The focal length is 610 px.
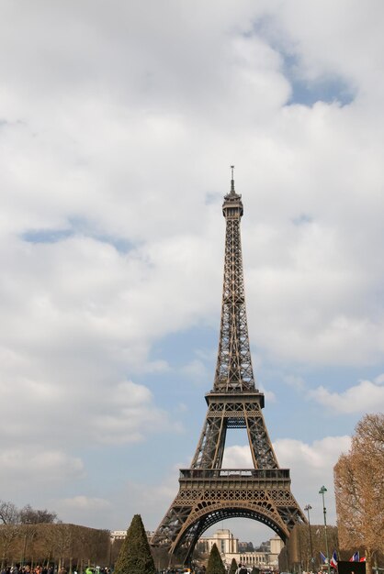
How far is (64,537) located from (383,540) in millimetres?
42492

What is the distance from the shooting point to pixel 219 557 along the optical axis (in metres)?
36.9

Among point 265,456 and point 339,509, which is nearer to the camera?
point 339,509

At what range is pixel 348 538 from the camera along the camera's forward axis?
4522 centimetres

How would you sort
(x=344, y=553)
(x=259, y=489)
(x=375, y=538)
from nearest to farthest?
(x=375, y=538)
(x=344, y=553)
(x=259, y=489)

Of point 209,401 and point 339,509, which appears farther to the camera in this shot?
point 209,401

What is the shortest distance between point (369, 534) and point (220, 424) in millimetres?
37612

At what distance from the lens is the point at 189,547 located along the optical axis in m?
79.3

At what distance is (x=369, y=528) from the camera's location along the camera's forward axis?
41.8m

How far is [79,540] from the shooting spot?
73188mm

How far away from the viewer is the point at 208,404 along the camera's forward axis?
7969 cm

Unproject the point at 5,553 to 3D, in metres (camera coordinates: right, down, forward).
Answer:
(-20.88, 29.95, 68.62)

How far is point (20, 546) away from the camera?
234ft

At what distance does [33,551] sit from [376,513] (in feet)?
152

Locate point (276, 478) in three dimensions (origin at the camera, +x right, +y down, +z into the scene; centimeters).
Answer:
(983, 2240, 7150)

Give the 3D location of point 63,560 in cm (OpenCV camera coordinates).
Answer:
(-1501, 3212, 7162)

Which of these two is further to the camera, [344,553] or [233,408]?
[233,408]

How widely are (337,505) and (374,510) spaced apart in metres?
6.41

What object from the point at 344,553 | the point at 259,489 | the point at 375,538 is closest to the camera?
the point at 375,538

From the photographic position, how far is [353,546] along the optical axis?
4491 centimetres

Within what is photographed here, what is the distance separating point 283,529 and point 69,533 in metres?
24.7

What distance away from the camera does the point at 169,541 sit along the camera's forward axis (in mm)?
69500

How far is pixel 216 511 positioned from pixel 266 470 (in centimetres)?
853
